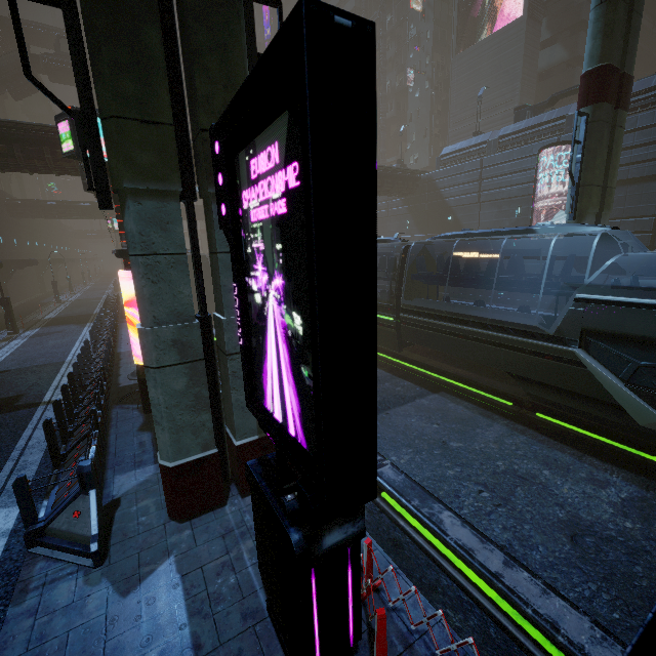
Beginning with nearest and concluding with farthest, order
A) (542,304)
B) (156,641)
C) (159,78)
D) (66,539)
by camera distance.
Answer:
(156,641) → (159,78) → (66,539) → (542,304)

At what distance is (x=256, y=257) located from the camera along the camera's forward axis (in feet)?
10.6

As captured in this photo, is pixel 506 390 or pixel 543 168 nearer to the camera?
pixel 506 390

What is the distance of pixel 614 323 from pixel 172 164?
1006 cm

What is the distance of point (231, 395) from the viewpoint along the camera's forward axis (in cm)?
600

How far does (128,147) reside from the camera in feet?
15.0

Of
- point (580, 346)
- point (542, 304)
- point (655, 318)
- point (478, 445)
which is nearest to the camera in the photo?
point (655, 318)

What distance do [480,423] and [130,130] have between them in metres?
11.7

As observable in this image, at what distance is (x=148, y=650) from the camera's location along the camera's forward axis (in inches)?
160

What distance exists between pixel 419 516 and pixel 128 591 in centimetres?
497

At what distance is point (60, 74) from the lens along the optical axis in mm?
44531

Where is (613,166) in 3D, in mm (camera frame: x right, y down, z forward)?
(10383, -5872, 11930)

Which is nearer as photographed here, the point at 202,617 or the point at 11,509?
the point at 202,617

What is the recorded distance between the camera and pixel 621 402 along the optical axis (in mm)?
8086

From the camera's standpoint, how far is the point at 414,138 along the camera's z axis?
163ft

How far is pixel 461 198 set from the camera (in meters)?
30.4

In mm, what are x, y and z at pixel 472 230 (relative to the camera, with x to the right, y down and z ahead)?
(5409, -3677, 12320)

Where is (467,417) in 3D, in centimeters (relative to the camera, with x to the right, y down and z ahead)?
(485, 311, 1137)

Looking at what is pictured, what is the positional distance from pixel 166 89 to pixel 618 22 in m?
14.3

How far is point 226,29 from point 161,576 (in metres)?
8.33

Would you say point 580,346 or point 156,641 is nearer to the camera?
point 156,641

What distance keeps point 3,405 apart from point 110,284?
2278 inches

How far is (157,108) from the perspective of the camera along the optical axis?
15.3 feet
